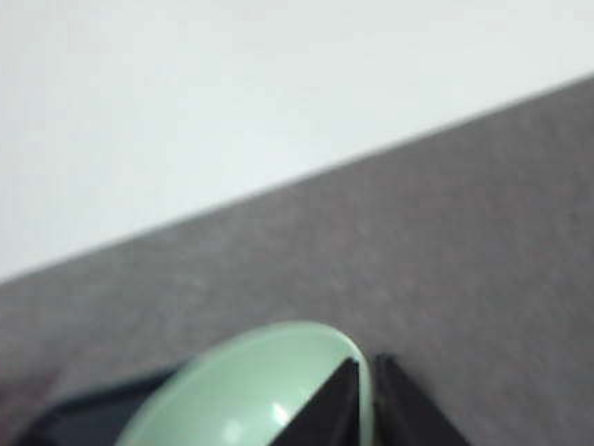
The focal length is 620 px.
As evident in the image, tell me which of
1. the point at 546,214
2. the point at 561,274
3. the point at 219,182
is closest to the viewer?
the point at 561,274

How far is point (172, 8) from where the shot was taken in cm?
68.6

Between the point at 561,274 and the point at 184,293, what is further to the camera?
the point at 184,293

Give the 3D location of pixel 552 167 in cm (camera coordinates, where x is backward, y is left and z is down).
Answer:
(-48.6, -20.6, -4.5)

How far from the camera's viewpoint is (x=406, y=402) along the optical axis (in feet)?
0.332

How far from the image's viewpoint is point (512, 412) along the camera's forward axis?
0.292 m

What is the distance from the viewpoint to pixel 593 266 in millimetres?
358

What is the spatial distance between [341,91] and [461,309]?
388 millimetres

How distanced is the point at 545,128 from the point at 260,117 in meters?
0.323

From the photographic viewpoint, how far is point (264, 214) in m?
0.676

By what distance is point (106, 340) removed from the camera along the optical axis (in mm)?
555

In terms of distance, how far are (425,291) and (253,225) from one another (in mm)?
283

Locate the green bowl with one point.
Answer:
(235, 431)

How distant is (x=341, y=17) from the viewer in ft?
2.203

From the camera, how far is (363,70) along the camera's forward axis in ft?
2.272

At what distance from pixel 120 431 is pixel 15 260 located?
513mm

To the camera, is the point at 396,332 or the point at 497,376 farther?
the point at 396,332

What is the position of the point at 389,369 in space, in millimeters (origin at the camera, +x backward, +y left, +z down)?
(-114, -17, 27)
